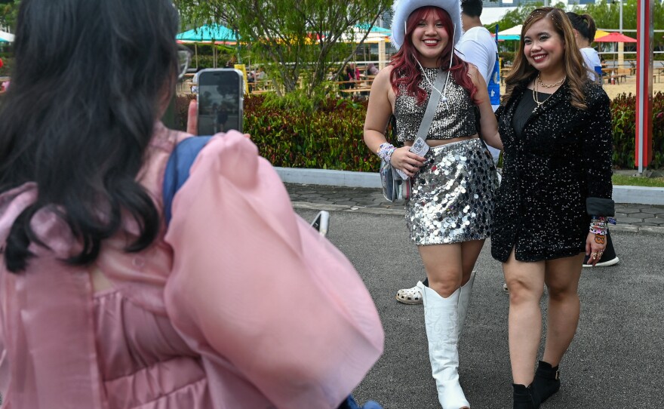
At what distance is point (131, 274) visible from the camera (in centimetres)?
130

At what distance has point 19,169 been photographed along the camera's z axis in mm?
1362

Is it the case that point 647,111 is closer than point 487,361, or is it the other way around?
point 487,361

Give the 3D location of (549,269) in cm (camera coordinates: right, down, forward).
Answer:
(95, 28, 347)

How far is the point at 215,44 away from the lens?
1348cm

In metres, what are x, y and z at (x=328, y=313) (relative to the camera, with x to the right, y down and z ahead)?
(-0.01, 0.18, 1.30)

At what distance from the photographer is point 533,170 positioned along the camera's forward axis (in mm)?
3381

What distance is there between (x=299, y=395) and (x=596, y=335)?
3.55 metres

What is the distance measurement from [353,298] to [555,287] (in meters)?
2.34

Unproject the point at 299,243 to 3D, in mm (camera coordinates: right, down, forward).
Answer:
(-54, 64, 1312)

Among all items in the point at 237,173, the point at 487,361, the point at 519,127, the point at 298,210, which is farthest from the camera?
the point at 298,210

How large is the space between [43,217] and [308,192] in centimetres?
760

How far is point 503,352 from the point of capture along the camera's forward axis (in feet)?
14.2

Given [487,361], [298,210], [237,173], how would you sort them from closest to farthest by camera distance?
[237,173] < [487,361] < [298,210]

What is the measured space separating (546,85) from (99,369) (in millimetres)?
2573

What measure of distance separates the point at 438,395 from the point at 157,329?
2.58m

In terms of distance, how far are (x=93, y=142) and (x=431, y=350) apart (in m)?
2.66

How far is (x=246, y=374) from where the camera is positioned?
4.32 ft

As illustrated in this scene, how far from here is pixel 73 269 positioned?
4.24 ft

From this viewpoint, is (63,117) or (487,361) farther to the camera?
(487,361)

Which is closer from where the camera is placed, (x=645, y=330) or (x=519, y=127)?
(x=519, y=127)

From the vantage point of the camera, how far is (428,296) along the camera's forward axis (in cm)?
371

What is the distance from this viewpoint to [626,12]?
5709cm
